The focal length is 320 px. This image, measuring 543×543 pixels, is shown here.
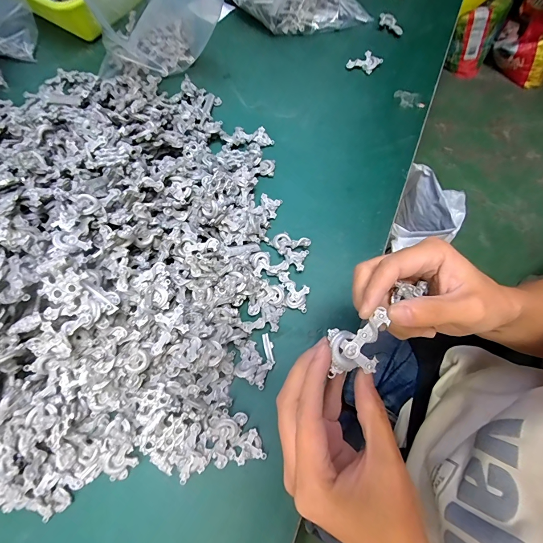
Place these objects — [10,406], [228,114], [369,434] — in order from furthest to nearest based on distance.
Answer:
1. [228,114]
2. [10,406]
3. [369,434]

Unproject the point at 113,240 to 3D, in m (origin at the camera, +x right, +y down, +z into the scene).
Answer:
(-0.143, -0.028, 0.289)

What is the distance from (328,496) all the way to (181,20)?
0.66 meters

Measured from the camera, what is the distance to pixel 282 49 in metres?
0.52

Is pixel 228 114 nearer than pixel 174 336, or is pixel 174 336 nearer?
pixel 174 336

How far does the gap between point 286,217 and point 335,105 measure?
0.700ft

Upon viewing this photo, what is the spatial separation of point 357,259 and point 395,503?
259mm

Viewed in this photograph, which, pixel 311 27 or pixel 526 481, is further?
pixel 311 27

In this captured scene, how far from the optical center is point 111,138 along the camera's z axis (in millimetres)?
358

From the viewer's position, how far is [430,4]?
53.6cm

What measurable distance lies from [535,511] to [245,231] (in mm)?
326

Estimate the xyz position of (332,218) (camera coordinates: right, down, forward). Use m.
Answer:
(0.080, -0.068, 0.407)

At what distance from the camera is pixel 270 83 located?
50.0cm

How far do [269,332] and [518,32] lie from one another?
1875 millimetres

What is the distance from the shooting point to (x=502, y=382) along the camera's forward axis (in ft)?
1.20

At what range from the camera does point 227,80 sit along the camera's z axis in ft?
1.65

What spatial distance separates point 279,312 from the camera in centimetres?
35.6

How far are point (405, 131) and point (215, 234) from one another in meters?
0.31

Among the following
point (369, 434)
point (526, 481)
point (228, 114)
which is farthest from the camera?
point (228, 114)

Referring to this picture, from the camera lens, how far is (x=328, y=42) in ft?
1.73

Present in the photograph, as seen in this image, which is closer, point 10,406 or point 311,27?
point 10,406

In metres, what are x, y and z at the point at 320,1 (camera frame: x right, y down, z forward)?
(0.082, -0.445, 0.519)

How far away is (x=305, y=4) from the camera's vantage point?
1.669 ft
